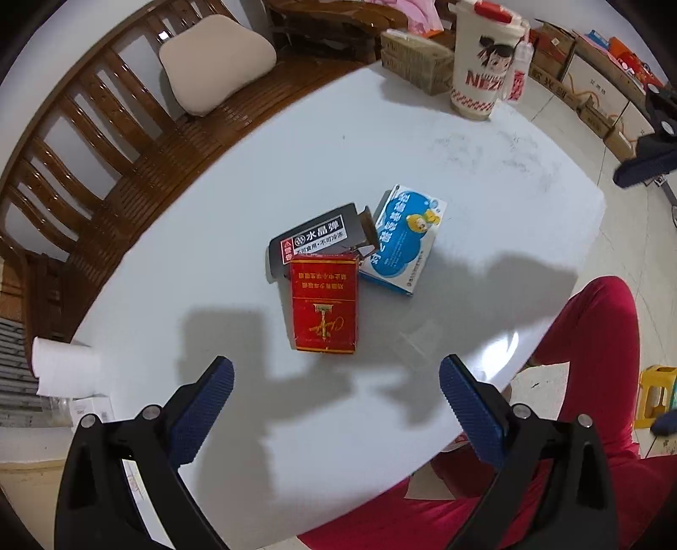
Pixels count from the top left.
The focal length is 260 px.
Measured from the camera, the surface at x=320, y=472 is 8.6 inches away.
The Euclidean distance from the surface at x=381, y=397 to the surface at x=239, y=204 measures 11.1 inches.
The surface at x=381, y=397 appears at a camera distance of 9.1 inches.
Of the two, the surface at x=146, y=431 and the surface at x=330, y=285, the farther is the surface at x=330, y=285.
